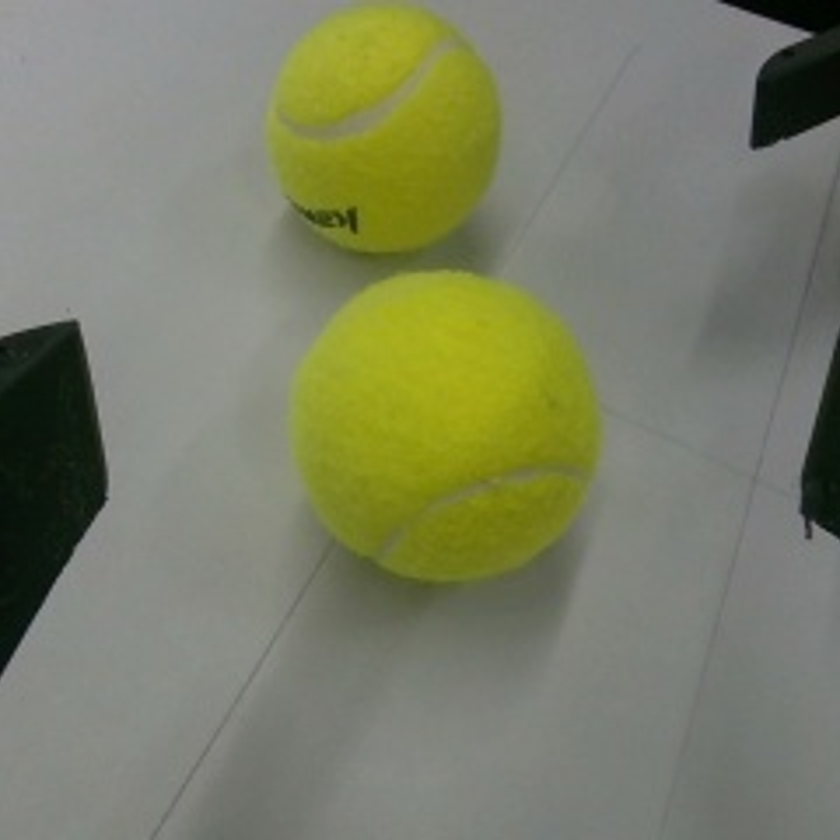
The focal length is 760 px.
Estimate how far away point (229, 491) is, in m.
0.185
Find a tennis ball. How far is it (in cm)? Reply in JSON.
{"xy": [446, 393], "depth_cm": 13.6}
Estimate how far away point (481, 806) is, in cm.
15.4
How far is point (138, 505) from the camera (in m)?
0.180
